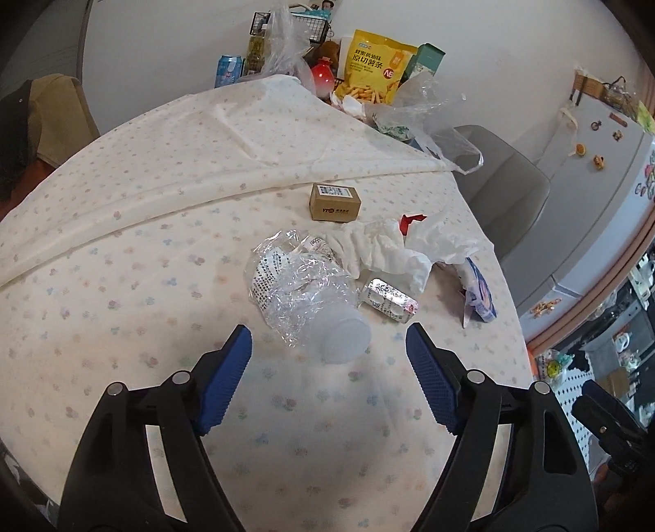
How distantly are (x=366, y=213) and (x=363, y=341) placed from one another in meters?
0.19

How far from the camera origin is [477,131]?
68.0 cm

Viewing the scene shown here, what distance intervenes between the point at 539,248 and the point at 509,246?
56.7 cm

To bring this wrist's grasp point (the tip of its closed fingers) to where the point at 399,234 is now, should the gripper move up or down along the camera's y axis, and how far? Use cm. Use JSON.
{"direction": "up", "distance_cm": 5.5}

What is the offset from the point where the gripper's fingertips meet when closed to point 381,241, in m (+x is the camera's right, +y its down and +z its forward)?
(0.039, -0.050, 0.048)

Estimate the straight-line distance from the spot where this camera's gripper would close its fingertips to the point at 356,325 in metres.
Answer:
0.02

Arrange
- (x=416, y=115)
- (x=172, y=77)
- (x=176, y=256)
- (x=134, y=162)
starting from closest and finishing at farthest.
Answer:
(x=176, y=256)
(x=134, y=162)
(x=416, y=115)
(x=172, y=77)

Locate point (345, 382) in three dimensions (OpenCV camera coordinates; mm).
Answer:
(12, 79, 151)

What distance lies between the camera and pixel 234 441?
106 mm

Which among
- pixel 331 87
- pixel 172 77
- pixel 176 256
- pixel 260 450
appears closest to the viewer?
pixel 260 450

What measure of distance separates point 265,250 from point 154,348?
0.358 feet

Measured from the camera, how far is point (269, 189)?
26.5 centimetres

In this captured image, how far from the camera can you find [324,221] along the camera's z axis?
25.4 cm

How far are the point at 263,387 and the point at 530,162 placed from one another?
91.5cm

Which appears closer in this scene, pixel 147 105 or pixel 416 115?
pixel 416 115

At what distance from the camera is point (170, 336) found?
0.441 feet

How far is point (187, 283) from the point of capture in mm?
164

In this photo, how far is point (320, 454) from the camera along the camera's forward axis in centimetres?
11.4

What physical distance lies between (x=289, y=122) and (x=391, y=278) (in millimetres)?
398

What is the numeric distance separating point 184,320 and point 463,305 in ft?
0.83

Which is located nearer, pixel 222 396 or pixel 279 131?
pixel 222 396

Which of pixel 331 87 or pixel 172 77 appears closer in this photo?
pixel 331 87

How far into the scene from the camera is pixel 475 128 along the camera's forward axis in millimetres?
687

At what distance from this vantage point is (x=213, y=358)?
8.0cm

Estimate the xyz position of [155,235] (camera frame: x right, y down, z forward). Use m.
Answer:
(-0.148, -0.023, 0.180)

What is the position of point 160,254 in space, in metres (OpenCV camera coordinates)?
(-0.134, -0.006, 0.171)

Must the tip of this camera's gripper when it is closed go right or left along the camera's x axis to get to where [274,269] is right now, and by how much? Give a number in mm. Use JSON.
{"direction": "left", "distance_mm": 38}
